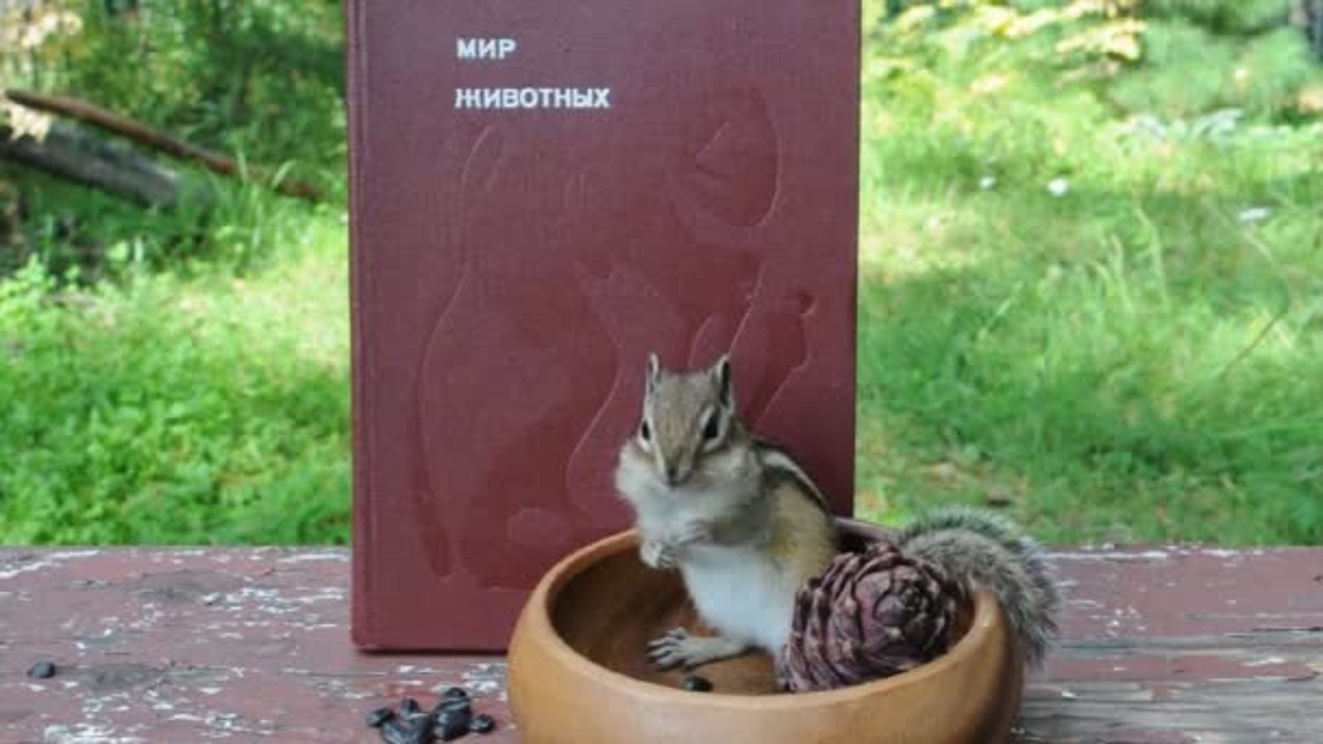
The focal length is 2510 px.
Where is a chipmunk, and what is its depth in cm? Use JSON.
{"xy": [777, 525], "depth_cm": 77.8}
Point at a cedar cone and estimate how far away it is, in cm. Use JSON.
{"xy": [867, 621], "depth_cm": 70.0}
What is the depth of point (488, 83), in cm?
81.1
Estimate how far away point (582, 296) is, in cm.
82.4
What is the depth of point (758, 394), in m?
0.83
